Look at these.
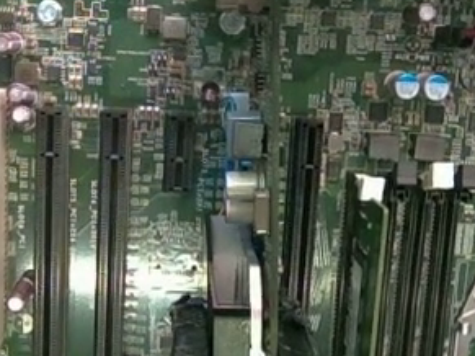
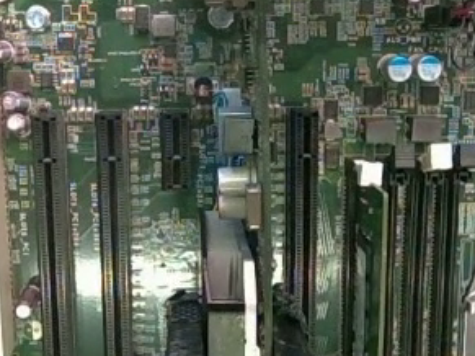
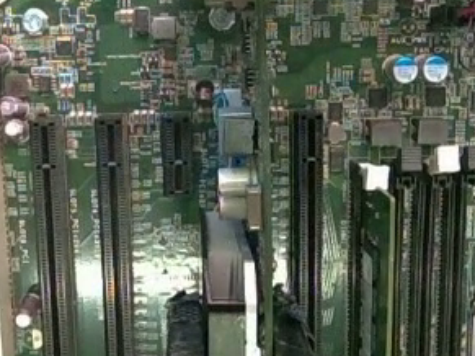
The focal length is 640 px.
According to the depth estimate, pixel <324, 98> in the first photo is 0.21 m from the camera.
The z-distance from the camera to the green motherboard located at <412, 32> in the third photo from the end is 0.21 m.
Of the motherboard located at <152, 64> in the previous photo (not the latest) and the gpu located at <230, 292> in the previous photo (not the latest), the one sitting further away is the motherboard.
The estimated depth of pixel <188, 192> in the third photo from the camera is 0.21 m.
